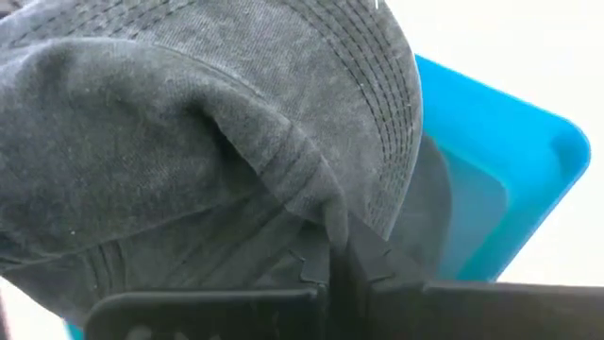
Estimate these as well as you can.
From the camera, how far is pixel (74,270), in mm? Approx. 97 millimetres
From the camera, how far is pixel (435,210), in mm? Approx. 181 millimetres
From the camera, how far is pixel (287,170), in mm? Approx. 83 millimetres
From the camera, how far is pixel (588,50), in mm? Approx. 203 millimetres
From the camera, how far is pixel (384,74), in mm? Approx. 103 millimetres
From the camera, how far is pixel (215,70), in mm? Approx. 84 millimetres
